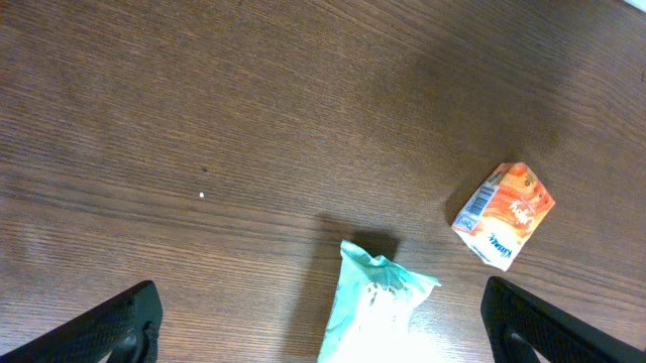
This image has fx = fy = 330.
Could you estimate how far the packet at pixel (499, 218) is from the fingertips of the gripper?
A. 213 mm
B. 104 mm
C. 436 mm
A
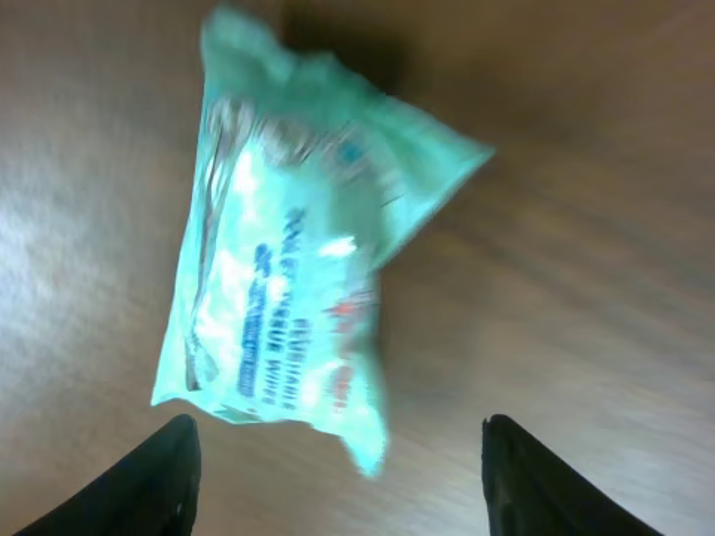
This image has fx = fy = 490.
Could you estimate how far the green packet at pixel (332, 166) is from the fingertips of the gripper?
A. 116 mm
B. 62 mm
B
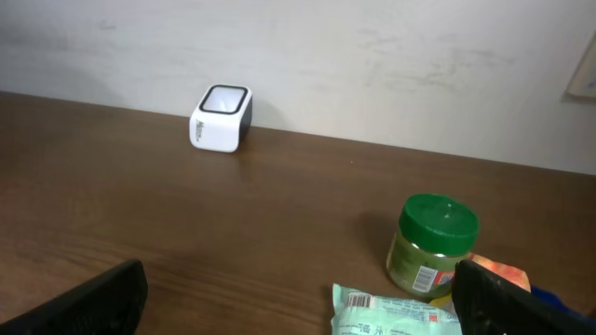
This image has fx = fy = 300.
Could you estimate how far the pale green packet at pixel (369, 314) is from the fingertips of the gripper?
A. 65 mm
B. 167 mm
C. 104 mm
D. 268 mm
B
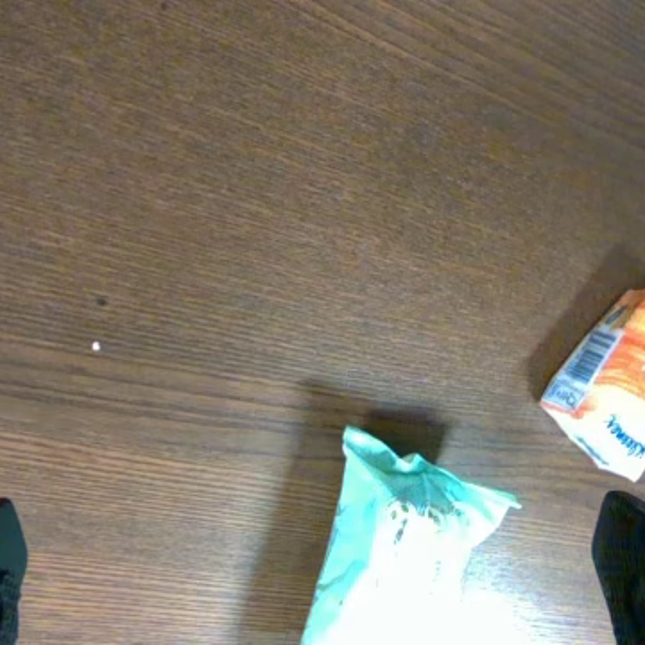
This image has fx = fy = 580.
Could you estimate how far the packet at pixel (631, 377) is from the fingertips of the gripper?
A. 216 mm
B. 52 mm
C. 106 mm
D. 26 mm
A
